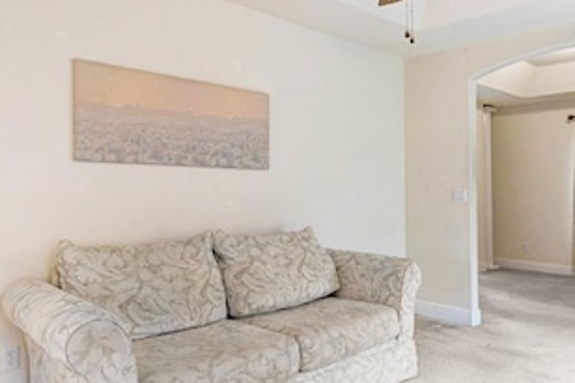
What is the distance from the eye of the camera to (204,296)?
8.80 ft

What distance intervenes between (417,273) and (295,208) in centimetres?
112

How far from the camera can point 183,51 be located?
3148mm

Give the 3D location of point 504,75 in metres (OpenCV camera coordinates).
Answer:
(2.61, -1.38, 5.96)

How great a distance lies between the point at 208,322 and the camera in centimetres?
264

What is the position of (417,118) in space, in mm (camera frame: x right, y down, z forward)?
(1215, -677, 4678)

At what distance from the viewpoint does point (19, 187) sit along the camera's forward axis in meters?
2.56

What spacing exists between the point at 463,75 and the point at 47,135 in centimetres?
331

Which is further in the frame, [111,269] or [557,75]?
[557,75]

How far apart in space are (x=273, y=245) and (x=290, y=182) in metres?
0.74

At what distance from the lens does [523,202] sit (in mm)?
7256

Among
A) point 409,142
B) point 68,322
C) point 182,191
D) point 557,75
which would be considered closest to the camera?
point 68,322

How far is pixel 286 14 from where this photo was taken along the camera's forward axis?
357cm

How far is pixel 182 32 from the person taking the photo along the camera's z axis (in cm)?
314

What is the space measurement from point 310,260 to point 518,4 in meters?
2.22

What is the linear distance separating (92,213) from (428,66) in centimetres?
322

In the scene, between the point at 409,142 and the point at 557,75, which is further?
the point at 557,75

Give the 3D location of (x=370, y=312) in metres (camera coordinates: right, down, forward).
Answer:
(0.46, 0.67, 2.79)

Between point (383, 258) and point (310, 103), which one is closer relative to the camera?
point (383, 258)

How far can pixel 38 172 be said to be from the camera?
8.57ft

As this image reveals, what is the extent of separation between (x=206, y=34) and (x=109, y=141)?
96 cm

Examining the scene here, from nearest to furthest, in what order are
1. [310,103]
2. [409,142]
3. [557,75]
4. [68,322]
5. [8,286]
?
[68,322] → [8,286] → [310,103] → [409,142] → [557,75]

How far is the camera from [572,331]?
4.02 metres
